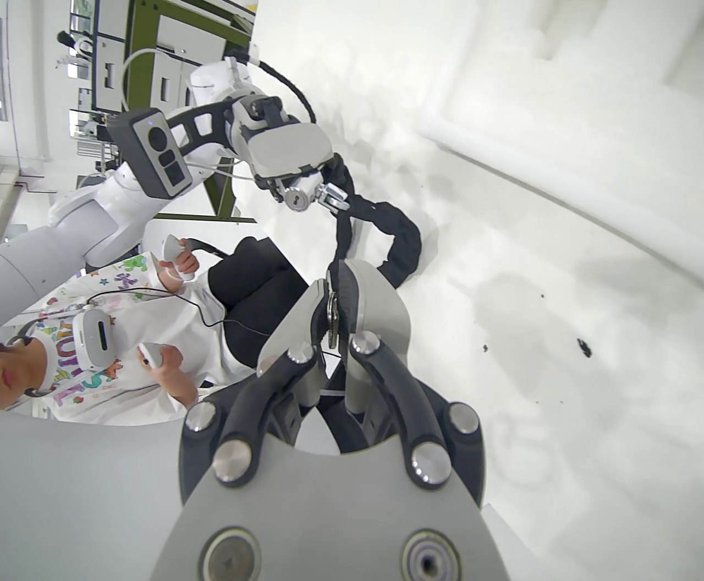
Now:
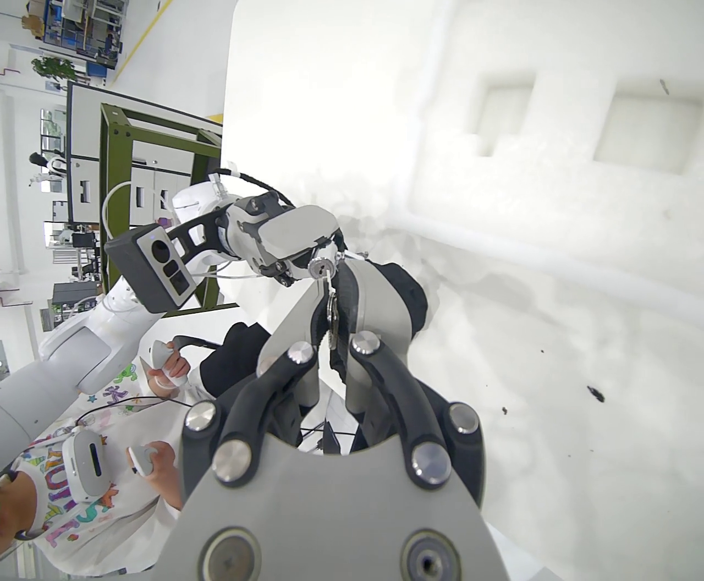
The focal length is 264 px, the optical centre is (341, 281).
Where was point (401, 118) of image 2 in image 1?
[458, 9]
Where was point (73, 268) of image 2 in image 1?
[97, 163]
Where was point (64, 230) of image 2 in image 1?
[89, 121]
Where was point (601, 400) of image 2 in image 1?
[588, 355]
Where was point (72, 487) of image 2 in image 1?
[80, 356]
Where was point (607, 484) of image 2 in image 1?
[569, 435]
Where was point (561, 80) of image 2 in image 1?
out of view
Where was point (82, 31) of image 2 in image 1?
out of view
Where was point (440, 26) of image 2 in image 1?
out of view
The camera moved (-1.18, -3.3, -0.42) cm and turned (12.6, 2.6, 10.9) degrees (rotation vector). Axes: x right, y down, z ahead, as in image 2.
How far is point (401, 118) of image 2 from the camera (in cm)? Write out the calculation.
Same point in image 1: (458, 9)
Lens distortion: too large to triangulate
Depth ≈ 27.3 cm
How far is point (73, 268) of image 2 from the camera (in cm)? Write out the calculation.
Same point in image 1: (97, 163)
Lens distortion: too large to triangulate
Depth ≈ 456.6 cm
